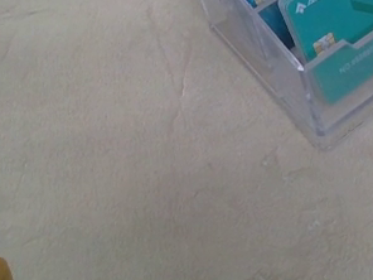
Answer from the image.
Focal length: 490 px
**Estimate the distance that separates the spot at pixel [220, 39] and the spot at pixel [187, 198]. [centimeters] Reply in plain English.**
In the real scene, the spot at pixel [220, 39] and the spot at pixel [187, 198] are separated by 9 cm, point to point.

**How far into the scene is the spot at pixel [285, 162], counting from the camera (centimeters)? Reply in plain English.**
Measured from the camera, the spot at pixel [285, 162] is 22 cm away.

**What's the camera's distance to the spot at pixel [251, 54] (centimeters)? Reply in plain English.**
The distance between the lens and the spot at pixel [251, 54] is 24 cm.

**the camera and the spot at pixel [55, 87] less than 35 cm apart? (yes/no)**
Yes

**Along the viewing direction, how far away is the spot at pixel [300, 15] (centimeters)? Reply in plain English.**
Along the camera's viewing axis, the spot at pixel [300, 15] is 20 cm out.

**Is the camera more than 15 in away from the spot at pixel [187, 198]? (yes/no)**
No

